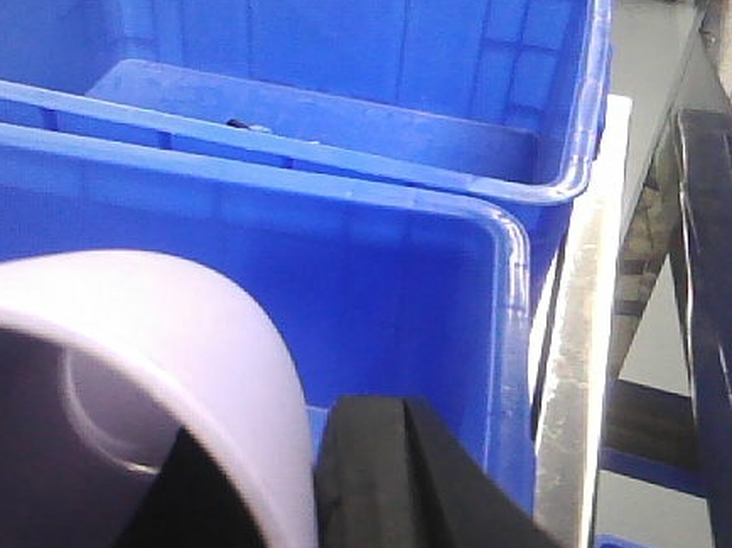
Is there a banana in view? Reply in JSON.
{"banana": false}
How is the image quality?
The image is somewhat soft and grainy, with bright glare on the metal rail.
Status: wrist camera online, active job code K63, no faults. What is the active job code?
K63
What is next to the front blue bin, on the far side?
Another blue bin is right behind it.
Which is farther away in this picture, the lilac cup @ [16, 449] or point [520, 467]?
It would be point [520, 467].
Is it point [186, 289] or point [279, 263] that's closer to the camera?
Going with point [186, 289].
